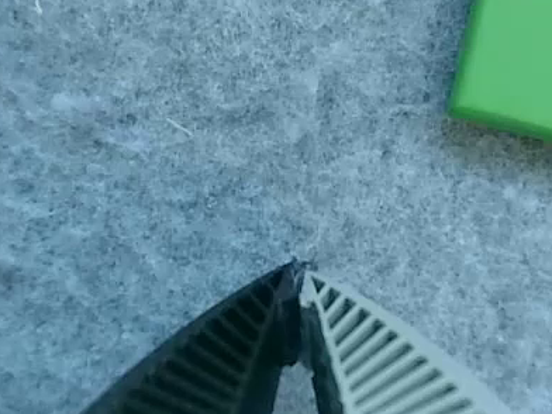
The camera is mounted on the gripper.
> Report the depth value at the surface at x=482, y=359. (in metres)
approximately 0.128 m
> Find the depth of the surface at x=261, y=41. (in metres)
approximately 0.136 m
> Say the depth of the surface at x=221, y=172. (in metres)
approximately 0.135 m
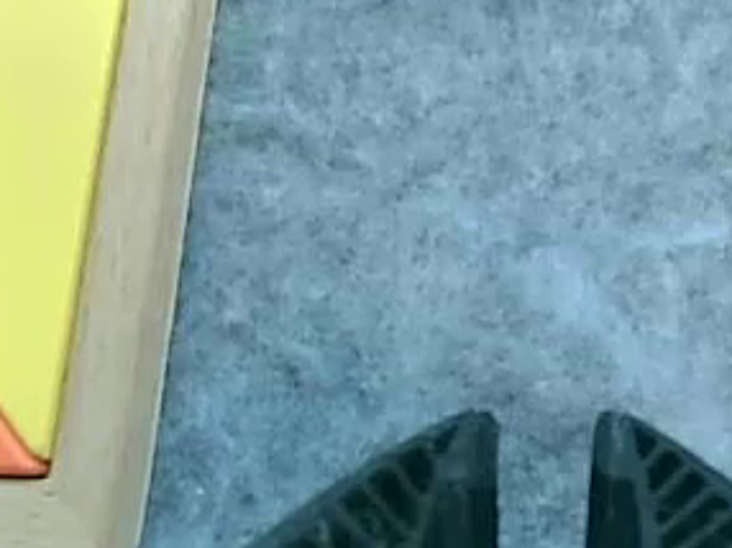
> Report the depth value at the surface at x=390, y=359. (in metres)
approximately 0.158 m
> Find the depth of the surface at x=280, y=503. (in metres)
approximately 0.157 m
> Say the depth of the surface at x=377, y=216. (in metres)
approximately 0.164 m
